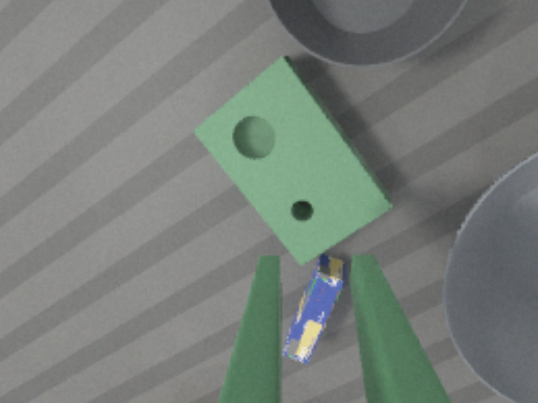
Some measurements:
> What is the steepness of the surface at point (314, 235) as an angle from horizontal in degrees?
0°
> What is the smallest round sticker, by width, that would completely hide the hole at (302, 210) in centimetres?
1.1 cm
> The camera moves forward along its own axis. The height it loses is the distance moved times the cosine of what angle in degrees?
21°
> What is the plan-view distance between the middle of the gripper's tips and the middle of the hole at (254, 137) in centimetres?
4.9 cm
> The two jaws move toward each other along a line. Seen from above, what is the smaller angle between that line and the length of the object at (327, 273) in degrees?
70°
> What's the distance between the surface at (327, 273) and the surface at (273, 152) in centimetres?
7.0 cm
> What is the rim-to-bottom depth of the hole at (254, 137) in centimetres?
0.9 cm
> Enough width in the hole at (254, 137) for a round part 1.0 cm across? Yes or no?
yes
